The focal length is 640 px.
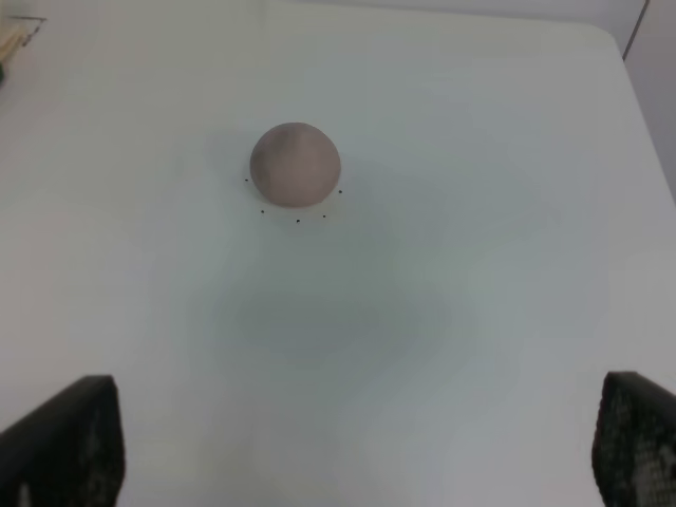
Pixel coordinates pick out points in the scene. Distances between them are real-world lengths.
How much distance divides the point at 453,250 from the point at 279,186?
0.428ft

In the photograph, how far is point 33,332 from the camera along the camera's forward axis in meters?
0.394

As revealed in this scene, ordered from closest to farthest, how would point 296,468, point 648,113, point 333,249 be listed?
point 296,468
point 333,249
point 648,113

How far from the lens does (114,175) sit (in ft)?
1.589

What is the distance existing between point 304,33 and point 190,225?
0.867 feet

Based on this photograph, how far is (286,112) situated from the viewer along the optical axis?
1.784ft

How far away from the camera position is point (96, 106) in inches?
21.05

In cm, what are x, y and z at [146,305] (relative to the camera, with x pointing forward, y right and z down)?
(41.1, -12.3, 3.3)

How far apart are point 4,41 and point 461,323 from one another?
44.9cm

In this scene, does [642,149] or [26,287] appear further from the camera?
[642,149]

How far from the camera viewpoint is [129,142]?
0.509 m

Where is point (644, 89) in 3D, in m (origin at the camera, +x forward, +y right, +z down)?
(0.655, 0.307, -0.167)

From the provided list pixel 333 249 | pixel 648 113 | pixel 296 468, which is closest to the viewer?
pixel 296 468

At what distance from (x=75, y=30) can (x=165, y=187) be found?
0.764ft

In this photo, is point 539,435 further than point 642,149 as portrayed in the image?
No

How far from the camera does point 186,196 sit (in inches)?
18.64

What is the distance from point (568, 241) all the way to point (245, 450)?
0.271 metres

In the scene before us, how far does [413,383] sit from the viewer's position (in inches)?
15.19

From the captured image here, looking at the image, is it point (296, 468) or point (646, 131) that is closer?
point (296, 468)

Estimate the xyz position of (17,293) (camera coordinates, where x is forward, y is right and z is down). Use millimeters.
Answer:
(412, -205, 24)

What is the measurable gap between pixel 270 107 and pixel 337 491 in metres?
0.329

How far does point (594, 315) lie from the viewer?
42.6cm

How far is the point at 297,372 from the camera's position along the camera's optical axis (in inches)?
15.19
